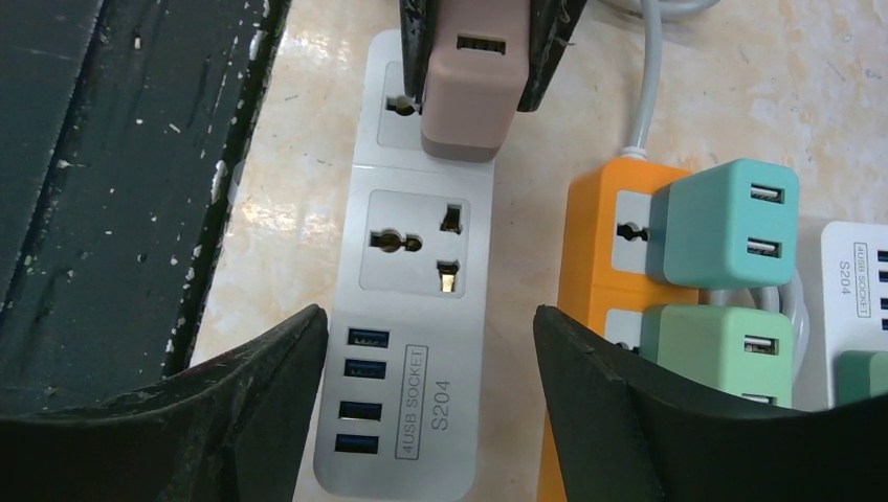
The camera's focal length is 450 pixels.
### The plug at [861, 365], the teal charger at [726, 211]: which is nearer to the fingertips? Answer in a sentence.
My pick is the teal charger.

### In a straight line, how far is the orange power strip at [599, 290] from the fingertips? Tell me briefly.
About 2.9 inches.

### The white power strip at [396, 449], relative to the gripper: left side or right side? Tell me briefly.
Easy: left.

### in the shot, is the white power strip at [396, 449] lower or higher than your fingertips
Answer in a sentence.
The white power strip at [396, 449] is lower in the shot.

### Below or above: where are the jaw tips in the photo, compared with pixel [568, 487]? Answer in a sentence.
In the photo, the jaw tips are above pixel [568, 487].

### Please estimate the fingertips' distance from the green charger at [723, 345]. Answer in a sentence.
Distance is 3.6 inches.

